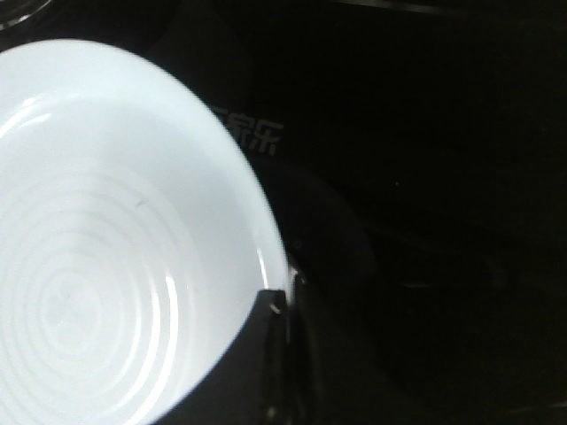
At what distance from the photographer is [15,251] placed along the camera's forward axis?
144 millimetres

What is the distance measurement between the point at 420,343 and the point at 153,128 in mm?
123

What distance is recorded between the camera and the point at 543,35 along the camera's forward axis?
0.546 ft

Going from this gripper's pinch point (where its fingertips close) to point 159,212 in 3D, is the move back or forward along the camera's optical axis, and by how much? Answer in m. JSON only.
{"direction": "forward", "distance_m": 0.020}

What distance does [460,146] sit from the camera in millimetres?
171

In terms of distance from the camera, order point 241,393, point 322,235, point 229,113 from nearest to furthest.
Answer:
point 241,393, point 322,235, point 229,113

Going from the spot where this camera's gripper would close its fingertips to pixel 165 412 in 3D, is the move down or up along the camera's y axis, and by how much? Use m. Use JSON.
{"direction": "down", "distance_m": 0.031}

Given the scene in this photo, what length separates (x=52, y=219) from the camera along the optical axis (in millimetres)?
142

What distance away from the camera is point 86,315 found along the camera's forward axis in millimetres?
139

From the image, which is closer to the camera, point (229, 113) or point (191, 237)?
point (191, 237)

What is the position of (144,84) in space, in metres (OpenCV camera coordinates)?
(-0.042, -0.036, 0.134)

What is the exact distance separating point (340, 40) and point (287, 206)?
0.252 ft

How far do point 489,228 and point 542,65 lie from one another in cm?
6.5

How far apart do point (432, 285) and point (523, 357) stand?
0.04 meters

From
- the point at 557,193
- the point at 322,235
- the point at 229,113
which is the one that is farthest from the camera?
the point at 229,113

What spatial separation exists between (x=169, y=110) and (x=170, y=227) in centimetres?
3.6

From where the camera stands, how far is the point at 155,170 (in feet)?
0.45

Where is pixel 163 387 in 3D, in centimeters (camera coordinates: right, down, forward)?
(-3.5, 5.6, 13.3)

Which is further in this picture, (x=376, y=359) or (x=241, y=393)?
(x=376, y=359)

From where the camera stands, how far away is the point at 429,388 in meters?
0.16

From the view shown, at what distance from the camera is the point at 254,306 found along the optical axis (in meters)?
0.10

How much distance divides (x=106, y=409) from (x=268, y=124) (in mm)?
128

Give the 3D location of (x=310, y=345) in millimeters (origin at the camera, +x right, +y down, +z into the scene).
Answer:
(6, 27, 84)

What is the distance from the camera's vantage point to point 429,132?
0.576 feet

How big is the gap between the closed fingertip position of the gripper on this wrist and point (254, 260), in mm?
20

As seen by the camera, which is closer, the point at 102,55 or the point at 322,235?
the point at 102,55

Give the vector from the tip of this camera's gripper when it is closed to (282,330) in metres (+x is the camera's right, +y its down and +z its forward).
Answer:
(-0.003, -0.005, -0.026)
